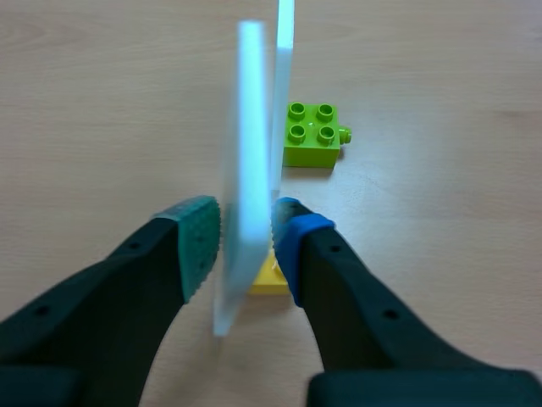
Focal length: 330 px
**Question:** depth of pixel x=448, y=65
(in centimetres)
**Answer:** 24.6 centimetres.

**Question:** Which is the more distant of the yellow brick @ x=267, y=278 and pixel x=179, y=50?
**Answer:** Pixel x=179, y=50.

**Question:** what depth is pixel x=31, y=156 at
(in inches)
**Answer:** 8.3 inches.

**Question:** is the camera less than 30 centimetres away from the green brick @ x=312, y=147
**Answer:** Yes.

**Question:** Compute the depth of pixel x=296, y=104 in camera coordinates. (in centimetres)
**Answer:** 18.7 centimetres.

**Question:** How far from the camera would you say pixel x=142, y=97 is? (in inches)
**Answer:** 9.2 inches.

